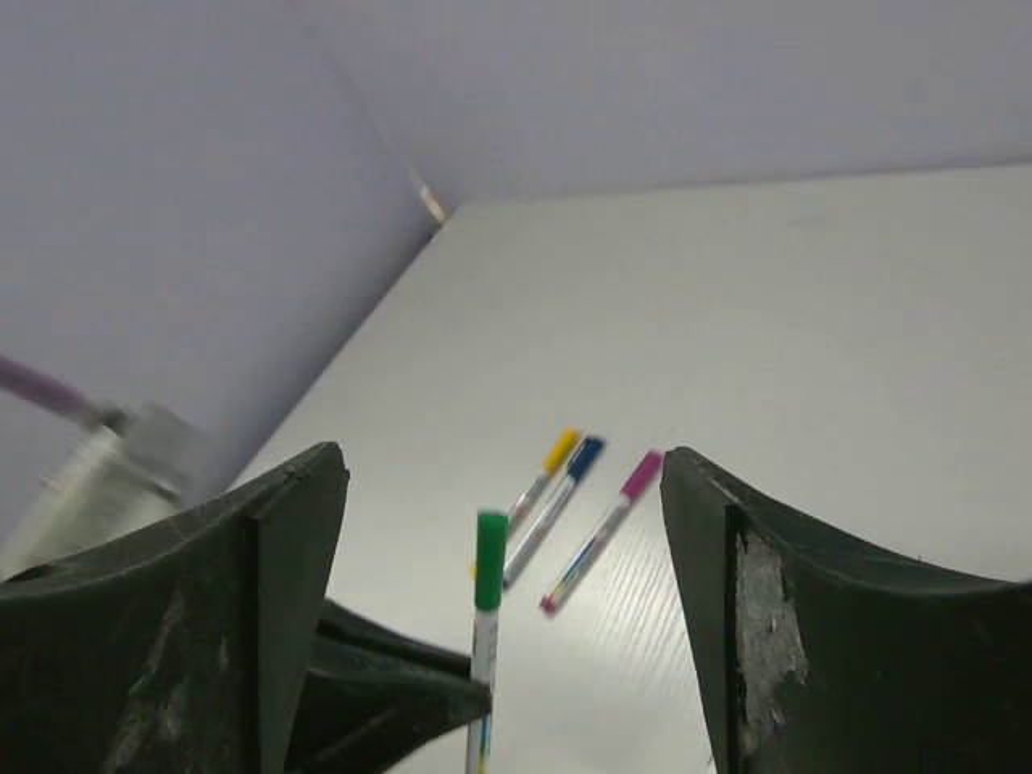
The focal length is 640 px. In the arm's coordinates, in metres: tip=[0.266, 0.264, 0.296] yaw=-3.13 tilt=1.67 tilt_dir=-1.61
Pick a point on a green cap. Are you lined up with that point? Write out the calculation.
Green cap: at (492, 524)
Going straight down, the gripper lands at: (760, 769)
Gap right in the picture ≈ -0.046 m
Gap up in the picture ≈ 0.036 m
Picture right, in the arm's axes = (cos(yaw), sin(yaw)) = (cos(-3.13), sin(-3.13)) = (-1.000, -0.012)
Picture up, in the arm's axes = (-sin(yaw), cos(yaw)) = (0.012, -1.000)
Move = gap right × picture right + gap up × picture up = -0.046 × (-1.000, -0.012) + 0.036 × (0.012, -1.000) = (0.046, -0.035) m
Target = tip + move = (0.266, 0.264) + (0.046, -0.035) = (0.312, 0.229) m
Distance to move = √(0.046² + (-0.035)²) = 0.058 m
Lined up (within 0.02 m)? 0.058 ≥ 0.02, so no
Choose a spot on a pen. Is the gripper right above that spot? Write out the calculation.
Pen: at (636, 484)
Going straight down, the gripper lands at: (760, 769)
Gap right in the picture ≈ -0.041 m
Gap up in the picture ≈ 0.189 m
Picture right, in the arm's axes = (cos(yaw), sin(yaw)) = (cos(-3.13), sin(-3.13)) = (-1.000, -0.012)
Picture up, in the arm's axes = (-sin(yaw), cos(yaw)) = (0.012, -1.000)
Move = gap right × picture right + gap up × picture up = -0.041 × (-1.000, -0.012) + 0.189 × (0.012, -1.000) = (0.043, -0.189) m
Target = tip + move = (0.266, 0.264) + (0.043, -0.189) = (0.309, 0.075) m
Distance to move = √(0.043² + (-0.189)²) = 0.194 m
Lined up (within 0.02 m)? 0.194 ≥ 0.02, so no
